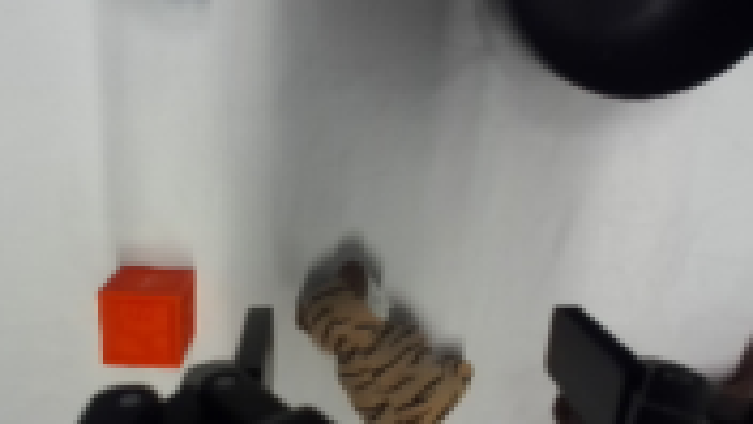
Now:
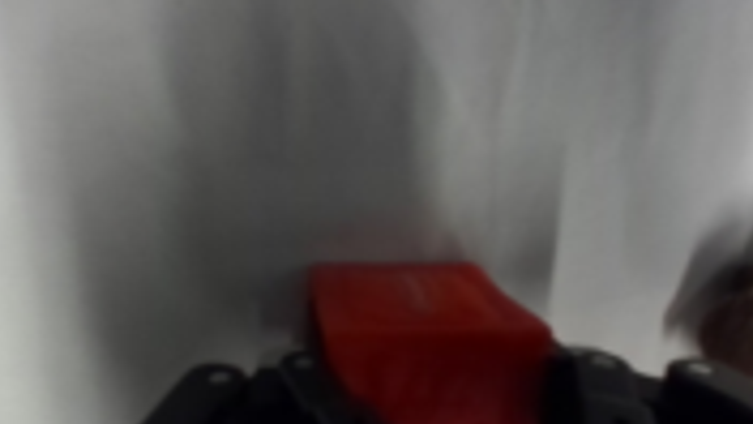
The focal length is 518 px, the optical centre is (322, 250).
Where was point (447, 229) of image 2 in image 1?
[194, 252]
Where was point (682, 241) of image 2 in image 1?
[302, 267]
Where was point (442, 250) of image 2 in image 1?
[193, 261]
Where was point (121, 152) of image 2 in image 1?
[61, 211]
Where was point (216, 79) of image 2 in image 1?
[97, 187]
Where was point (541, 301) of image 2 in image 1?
[239, 287]
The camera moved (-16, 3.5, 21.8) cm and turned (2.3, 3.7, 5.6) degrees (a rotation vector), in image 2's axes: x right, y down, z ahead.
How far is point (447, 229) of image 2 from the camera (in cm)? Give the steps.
Match in image 1: (194, 252)
Lens distortion: small
Without the rotation = (194, 252) rotated by (-2.3, -3.7, -5.6) degrees = (160, 287)
Disparity in x = 160 - 447 = -287 px
Pixels from centre = 160 - 322 = -162 px
Depth = (focal length * move right - pixels from centre * move ahead) / disparity = (518 * (-16) - (-162) * 21.8) / (-287) = (-8288 - (-3531.6)) / (-287) = -4756.4 / (-287) = 16.6 cm
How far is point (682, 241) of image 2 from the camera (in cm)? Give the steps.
Match in image 1: (302, 267)
Lens distortion: small
Without the rotation = (302, 267) rotated by (-2.3, -3.7, -5.6) degrees = (271, 291)
Disparity in x = 271 - 682 = -411 px
Pixels from centre = 271 - 322 = -51 px
Depth = (focal length * move right - pixels from centre * move ahead) / disparity = (518 * (-16) - (-51) * 21.8) / (-411) = (-8288 - (-1111.8)) / (-411) = -7176.2 / (-411) = 17.5 cm
